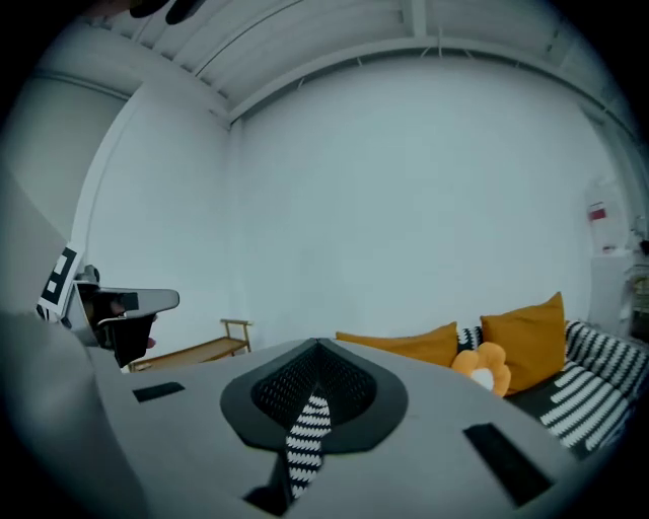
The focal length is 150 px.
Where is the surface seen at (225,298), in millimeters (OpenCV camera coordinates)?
(-740, 275, 1036)

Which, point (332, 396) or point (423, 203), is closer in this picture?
point (332, 396)

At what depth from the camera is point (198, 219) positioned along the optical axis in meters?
0.890

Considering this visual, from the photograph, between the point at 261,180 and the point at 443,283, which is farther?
the point at 261,180

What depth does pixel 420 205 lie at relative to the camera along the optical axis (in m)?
0.638

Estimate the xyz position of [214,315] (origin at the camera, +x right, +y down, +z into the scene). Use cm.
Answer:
(-77.5, 38.2, 92.9)

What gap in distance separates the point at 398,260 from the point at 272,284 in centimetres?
73.8

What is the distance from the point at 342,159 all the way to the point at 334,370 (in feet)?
3.159

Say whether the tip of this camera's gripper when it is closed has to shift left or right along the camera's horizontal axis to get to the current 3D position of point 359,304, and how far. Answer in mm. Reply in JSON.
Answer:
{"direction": "right", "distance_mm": 192}

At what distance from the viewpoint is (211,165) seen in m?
0.973

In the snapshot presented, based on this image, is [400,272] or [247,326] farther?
[247,326]

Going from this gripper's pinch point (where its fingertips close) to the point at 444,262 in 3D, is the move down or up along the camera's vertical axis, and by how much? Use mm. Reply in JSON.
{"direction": "up", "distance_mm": 55}

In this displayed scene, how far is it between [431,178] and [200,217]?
4.776 feet

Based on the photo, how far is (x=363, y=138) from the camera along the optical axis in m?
0.729

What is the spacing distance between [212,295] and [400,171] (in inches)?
55.21

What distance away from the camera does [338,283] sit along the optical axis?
787mm

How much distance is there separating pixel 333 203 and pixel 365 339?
697 millimetres

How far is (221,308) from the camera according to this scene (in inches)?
38.96

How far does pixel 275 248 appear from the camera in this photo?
36.54 inches

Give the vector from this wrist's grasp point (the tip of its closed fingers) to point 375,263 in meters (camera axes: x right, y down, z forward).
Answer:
(0.264, -0.050, 0.613)

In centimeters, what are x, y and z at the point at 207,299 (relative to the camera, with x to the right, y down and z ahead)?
(-80.3, 25.8, 90.2)

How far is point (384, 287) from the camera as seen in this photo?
702 millimetres

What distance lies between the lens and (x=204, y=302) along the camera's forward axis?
878 mm

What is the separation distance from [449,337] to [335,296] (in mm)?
569

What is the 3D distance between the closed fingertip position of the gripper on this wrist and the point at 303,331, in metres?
0.839

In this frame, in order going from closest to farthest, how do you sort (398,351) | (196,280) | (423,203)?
(398,351) → (423,203) → (196,280)

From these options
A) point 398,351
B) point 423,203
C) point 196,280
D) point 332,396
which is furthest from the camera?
point 196,280
